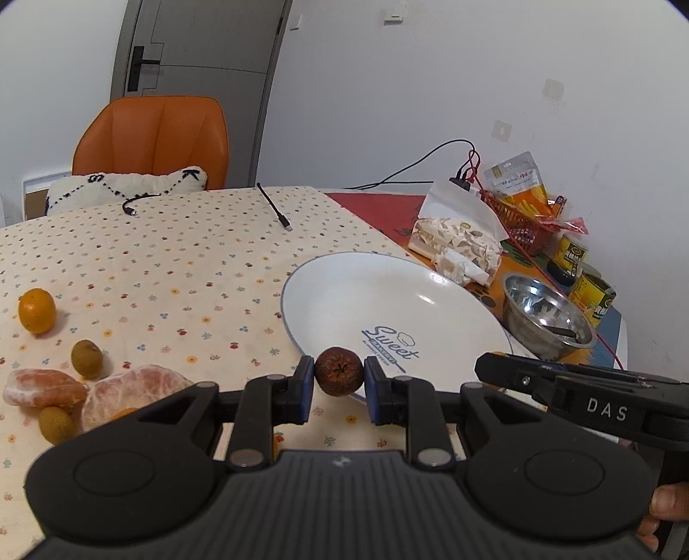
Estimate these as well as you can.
Report the depth value at pixel [220, 122].
Answer: The camera is 73.5 cm from pixel [220, 122].
From the camera, how far is pixel [469, 200]?
Answer: Roughly 41.3 cm.
From the camera's point of view, is pixel [599, 217] or pixel [444, 484] farther away?
Answer: Pixel [599, 217] is the more distant one.
Tell me: pixel [188, 440] or pixel [251, 259], which is nearer the camera?
Answer: Pixel [188, 440] is nearer.
Please compute the straight-line distance between pixel [574, 325] and pixel [599, 217].
Answer: Looks like 45.1 cm.
What distance separates pixel [574, 325] from the camera?
Answer: Its depth is about 34.0 cm.
What is the direct line distance between pixel [469, 200] and pixel [444, 484]?
Answer: Approximately 42.7 cm.
how far pixel [220, 122] from pixel [188, 440]
Answer: Somewhere around 87.5 cm.
